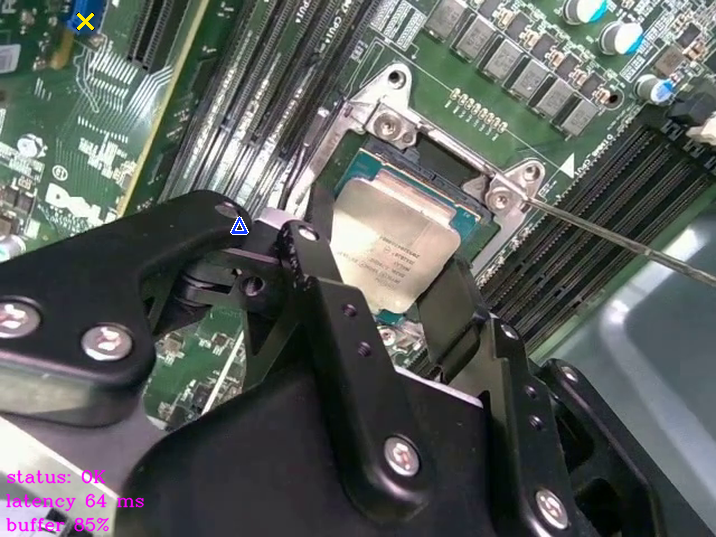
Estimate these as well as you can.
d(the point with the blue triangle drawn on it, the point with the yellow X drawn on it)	0.081 m
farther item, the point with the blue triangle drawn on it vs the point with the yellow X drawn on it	The point with the yellow X drawn on it
